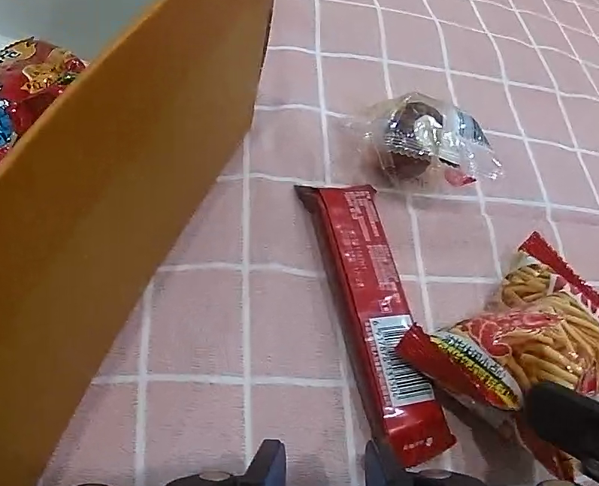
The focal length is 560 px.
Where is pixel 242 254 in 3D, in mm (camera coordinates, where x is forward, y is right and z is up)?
(224, -23, -4)

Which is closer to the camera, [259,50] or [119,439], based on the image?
[119,439]

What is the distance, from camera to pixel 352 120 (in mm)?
274

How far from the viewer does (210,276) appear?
0.22 metres

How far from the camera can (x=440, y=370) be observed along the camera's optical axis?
0.616 feet

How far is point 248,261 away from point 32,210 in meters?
0.12

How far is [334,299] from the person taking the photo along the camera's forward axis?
0.723 ft

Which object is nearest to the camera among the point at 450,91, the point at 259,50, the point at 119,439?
the point at 119,439

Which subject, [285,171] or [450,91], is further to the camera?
[450,91]

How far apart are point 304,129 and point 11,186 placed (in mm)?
180

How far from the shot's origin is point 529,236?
23.7cm

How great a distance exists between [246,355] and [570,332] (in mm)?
119

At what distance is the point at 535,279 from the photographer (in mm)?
217

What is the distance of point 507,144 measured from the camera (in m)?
0.29

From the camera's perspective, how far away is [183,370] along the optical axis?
0.642ft

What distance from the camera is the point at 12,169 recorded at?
0.10m

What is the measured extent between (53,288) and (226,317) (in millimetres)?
86

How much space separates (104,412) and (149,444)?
0.02 m

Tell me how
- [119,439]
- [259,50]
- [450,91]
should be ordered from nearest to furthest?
[119,439], [259,50], [450,91]

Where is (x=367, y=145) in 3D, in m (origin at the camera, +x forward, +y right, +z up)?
(0.251, 0.031, 0.045)

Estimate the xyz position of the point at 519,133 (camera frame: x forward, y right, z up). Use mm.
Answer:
(293, 122, 64)

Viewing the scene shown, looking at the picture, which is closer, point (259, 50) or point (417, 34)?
point (259, 50)

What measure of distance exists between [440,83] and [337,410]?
0.20m
